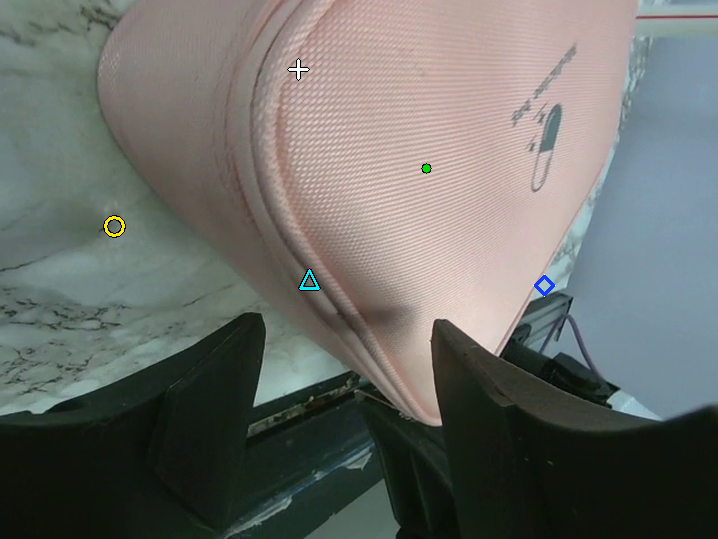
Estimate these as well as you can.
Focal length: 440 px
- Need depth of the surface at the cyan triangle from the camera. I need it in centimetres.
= 11.7
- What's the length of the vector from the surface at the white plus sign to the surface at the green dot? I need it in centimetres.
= 5.4
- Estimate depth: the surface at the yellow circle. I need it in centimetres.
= 16.6
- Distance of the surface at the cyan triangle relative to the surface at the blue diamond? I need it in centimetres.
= 63.9
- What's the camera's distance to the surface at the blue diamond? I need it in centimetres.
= 68.2
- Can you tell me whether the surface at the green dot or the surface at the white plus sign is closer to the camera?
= surface at the white plus sign
